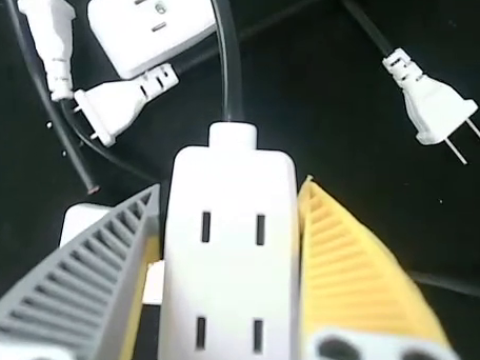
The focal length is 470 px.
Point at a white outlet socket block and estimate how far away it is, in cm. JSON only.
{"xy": [228, 315], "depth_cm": 10.8}
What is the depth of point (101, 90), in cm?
17.4
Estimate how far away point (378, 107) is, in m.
0.192
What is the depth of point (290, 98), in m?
0.190
